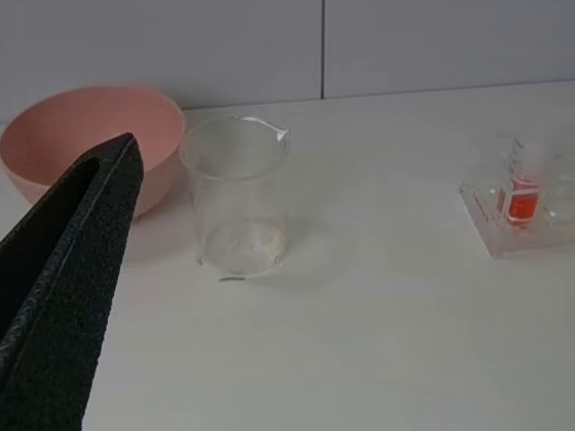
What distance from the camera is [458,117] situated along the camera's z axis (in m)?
0.658

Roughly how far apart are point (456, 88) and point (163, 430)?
462mm

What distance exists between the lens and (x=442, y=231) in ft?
1.801

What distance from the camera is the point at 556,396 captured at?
43.9 centimetres

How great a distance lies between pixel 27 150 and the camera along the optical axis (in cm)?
57.3

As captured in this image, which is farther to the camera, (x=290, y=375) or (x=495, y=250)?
(x=495, y=250)

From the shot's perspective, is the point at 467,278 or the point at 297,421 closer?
the point at 297,421

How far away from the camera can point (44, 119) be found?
0.590m

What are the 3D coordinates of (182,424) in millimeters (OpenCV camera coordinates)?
(-66, 133, 442)

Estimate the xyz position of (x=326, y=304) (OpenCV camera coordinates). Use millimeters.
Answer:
(30, 66, 504)

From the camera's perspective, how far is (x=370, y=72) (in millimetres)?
704

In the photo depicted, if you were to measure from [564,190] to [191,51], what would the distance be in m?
0.381

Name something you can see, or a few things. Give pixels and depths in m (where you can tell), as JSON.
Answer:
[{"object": "red tube", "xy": [522, 201], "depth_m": 0.515}, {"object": "beaker", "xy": [236, 195]}]

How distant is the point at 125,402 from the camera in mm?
456

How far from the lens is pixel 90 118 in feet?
2.005

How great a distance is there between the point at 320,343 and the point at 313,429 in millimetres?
65

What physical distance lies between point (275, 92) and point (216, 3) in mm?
119
